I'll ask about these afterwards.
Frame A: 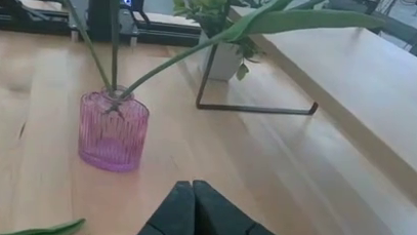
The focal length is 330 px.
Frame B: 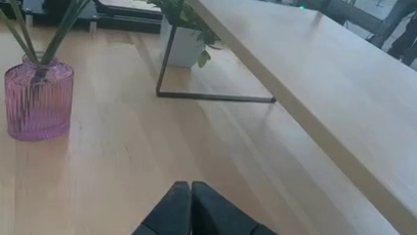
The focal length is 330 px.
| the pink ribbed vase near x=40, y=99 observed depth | 29.4 centimeters |
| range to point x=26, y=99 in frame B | 29.1 centimeters |
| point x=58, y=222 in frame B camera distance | 25.3 centimeters |
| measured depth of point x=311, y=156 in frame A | 46.0 centimeters |
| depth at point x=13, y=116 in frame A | 35.8 centimeters |
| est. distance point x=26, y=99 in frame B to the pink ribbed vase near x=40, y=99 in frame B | 1.3 centimeters |
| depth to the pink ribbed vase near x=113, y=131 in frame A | 30.8 centimeters |
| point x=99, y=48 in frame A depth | 56.4 centimeters |
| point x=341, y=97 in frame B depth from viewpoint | 25.2 centimeters |
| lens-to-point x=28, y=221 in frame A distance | 25.3 centimeters |
